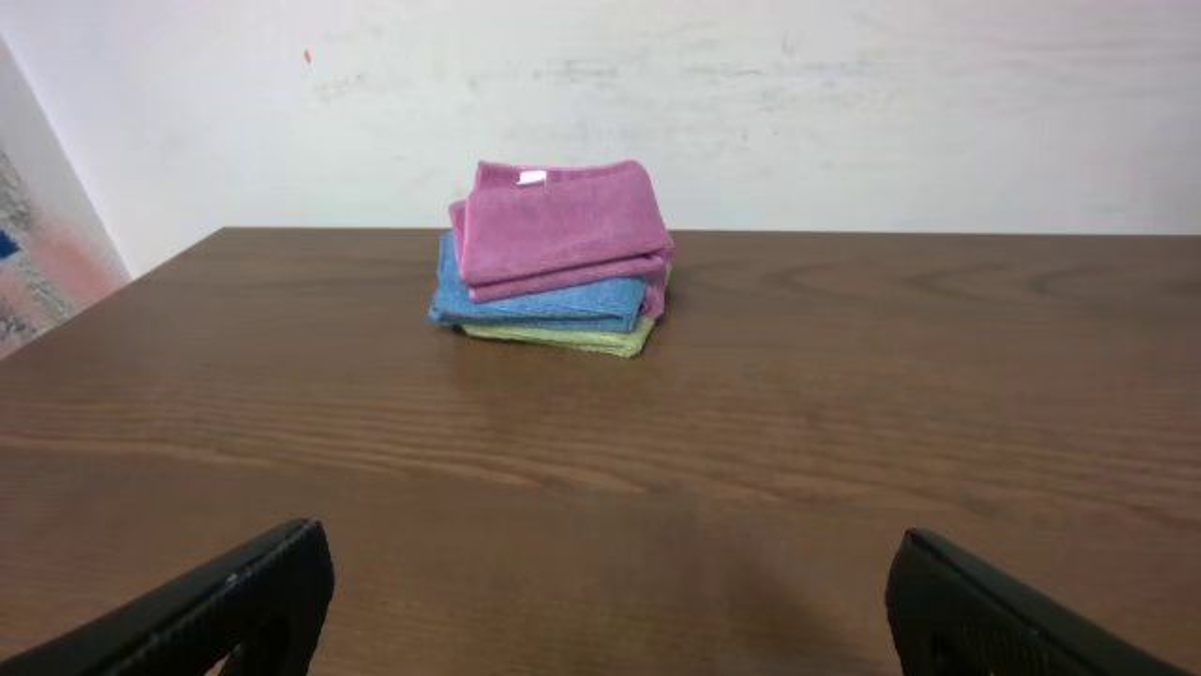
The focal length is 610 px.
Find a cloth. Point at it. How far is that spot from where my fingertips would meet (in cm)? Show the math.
Where the fingertips would meet: pixel (598, 555), depth ≈ 9.5 cm
Cloth: pixel (569, 231), depth ≈ 41.6 cm
Forward = object depth - fingertip depth = 41.6 - 9.5 = 32.1 cm
Right of the fingertips ≈ -2.3 cm
Down from the fingertips ≈ -10.7 cm
Total distance = √(forward² + right² + down²) = √(32.1² + (-2.3)² + (-10.7)²) = 33.9 cm
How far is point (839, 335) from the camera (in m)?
0.443
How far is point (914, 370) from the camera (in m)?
0.400
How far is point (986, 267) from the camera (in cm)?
51.6
